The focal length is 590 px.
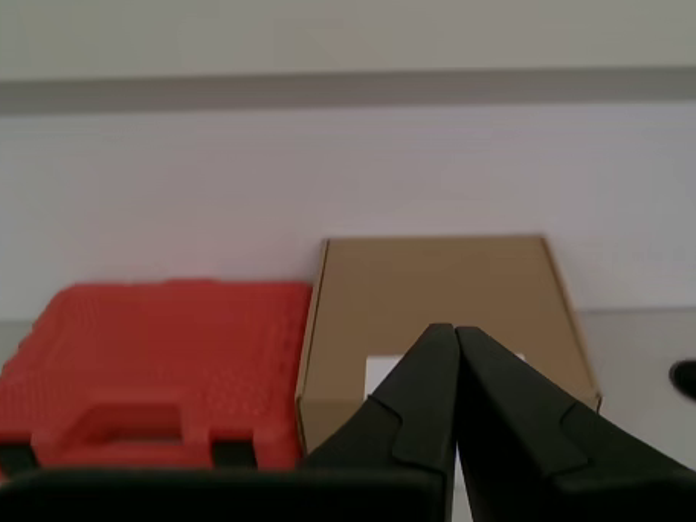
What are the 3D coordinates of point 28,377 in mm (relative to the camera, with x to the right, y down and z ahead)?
(-272, 99, 532)

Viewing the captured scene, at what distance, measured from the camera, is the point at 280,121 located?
0.535 m

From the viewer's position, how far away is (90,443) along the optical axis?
508mm

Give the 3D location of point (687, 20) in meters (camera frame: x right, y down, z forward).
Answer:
(0.238, -0.169, 0.387)

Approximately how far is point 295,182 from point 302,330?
14.0 cm

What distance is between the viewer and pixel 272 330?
0.560m

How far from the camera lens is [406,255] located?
57.0 centimetres

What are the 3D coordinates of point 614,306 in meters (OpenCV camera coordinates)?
(0.291, 0.049, 0.623)

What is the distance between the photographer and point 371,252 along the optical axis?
1.899 feet

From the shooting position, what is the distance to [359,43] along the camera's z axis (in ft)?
1.381

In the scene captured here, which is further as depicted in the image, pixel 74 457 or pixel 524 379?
pixel 74 457

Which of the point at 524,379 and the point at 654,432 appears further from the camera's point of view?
the point at 654,432

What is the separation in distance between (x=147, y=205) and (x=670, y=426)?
1.726ft

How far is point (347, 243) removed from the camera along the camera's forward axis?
593mm

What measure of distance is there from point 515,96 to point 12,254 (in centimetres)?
53.1

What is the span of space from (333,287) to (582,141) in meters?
0.265

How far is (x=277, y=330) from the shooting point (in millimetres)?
560

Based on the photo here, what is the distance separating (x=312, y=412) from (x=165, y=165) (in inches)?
10.86

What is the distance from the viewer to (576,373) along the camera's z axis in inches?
17.22

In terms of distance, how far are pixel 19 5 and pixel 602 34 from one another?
41.0cm
